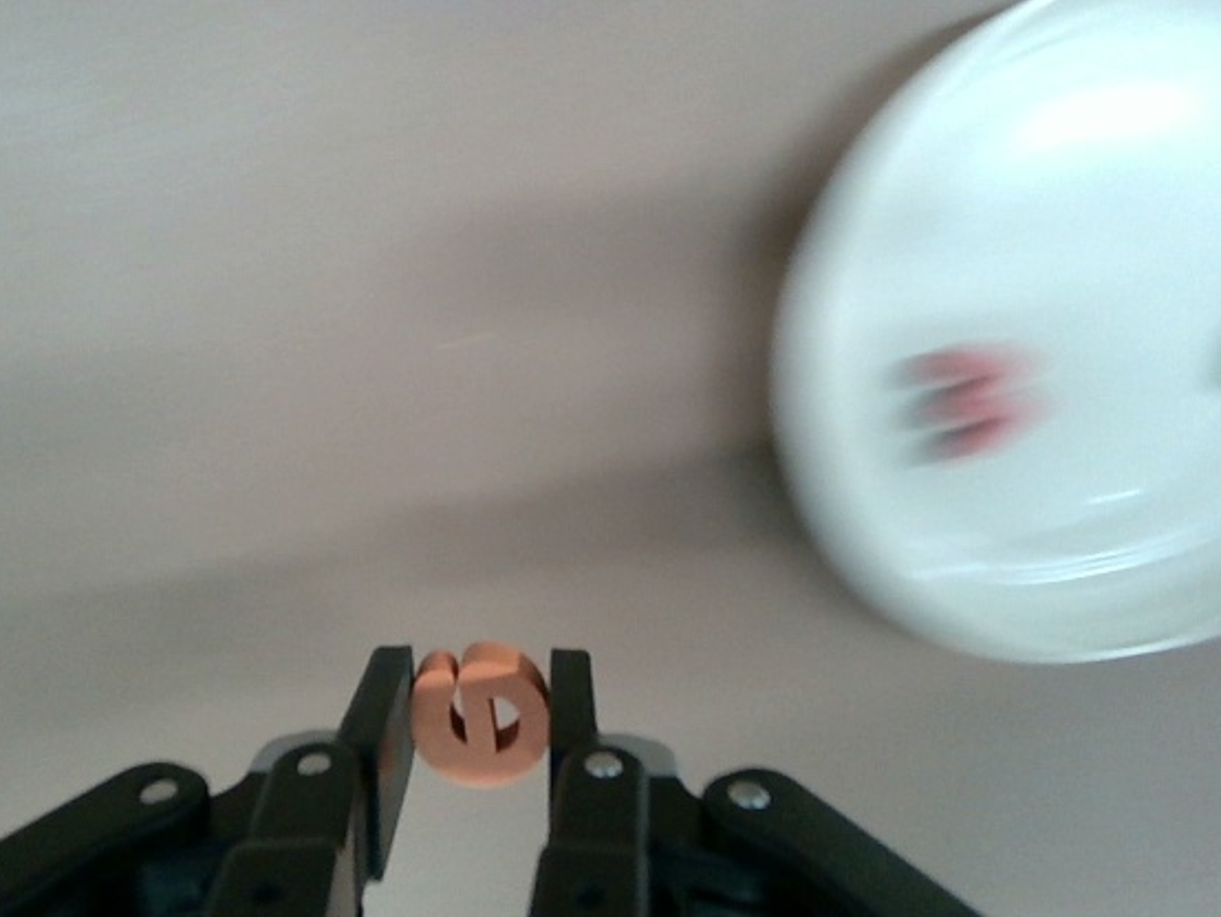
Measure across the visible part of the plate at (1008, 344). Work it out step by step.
True size ≈ 18.5 cm
Edges: (1006, 12), (1006, 657)
Apparent size = 657 - 12 = 645 px
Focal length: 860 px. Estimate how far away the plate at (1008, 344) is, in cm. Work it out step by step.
Depth = focal length × true size / apparent size = 860 × 18.5 / 645 = 24.7 cm
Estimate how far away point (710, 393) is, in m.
0.254
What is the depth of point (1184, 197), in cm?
24.2
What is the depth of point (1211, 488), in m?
0.267
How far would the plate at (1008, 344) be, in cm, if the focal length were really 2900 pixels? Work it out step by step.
Depth = focal length × true size / apparent size = 2900 × 18.5 / 645 = 83.2 cm
